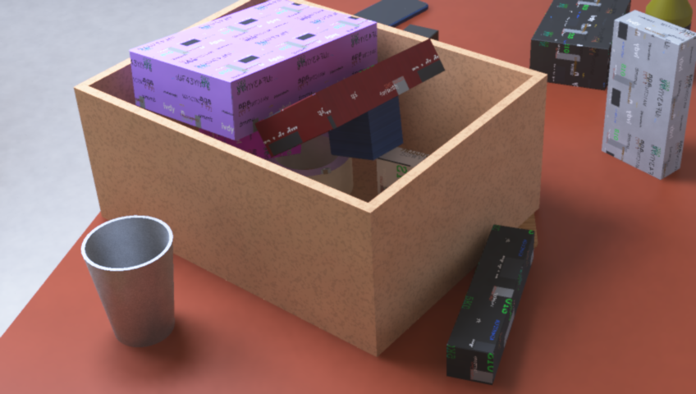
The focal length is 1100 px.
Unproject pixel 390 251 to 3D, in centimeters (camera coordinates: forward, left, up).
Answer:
(100.1, -3.9, -5.0)

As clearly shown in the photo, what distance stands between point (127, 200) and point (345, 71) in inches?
11.01

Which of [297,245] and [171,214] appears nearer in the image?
[297,245]

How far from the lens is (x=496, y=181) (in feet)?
3.69

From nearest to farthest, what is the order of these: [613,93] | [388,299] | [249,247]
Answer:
[388,299] < [249,247] < [613,93]

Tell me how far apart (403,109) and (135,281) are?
0.41m

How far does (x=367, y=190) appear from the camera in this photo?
1275mm

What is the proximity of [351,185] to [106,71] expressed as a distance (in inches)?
12.01

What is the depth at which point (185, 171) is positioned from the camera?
1.11m

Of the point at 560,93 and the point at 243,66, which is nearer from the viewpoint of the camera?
the point at 243,66

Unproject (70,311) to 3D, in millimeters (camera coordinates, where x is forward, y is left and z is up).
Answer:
(1128, 285, -118)

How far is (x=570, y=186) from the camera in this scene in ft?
4.16

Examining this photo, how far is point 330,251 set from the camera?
1015mm

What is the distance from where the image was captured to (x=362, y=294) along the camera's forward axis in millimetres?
1015

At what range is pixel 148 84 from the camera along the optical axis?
1165 millimetres

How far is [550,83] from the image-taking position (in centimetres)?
146.9

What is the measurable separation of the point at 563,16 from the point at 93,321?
768mm
